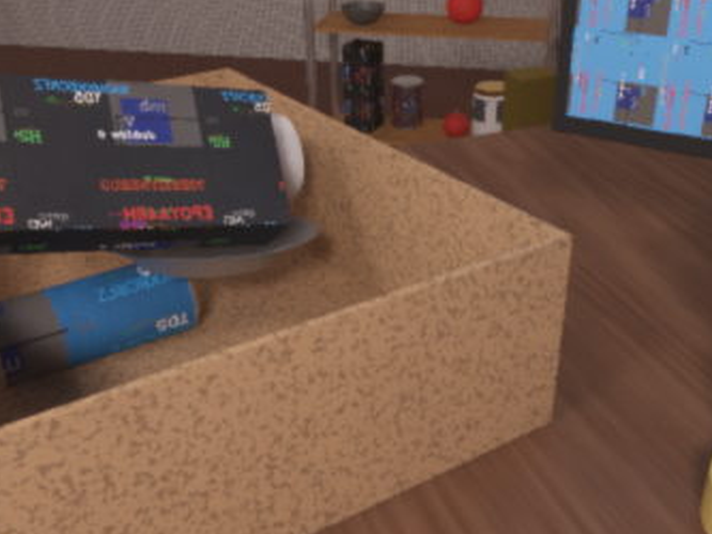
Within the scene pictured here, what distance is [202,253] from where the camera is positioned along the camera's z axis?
0.587m

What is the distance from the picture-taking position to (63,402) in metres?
0.541

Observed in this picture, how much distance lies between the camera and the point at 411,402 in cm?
44.4

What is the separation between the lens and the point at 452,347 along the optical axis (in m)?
0.445

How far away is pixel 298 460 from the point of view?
0.415m

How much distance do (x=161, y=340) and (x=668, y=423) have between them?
0.328 m

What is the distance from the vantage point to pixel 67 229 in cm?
47.7

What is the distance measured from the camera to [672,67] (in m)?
0.514

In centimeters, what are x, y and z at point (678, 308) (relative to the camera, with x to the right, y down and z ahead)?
(22.9, 3.0, 63.4)

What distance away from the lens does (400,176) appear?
57.6cm

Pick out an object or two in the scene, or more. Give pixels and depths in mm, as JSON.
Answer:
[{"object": "can", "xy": [80, 321], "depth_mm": 549}, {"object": "box", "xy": [114, 165], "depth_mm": 502}]

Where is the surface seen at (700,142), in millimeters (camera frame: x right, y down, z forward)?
(198, -72, 521)
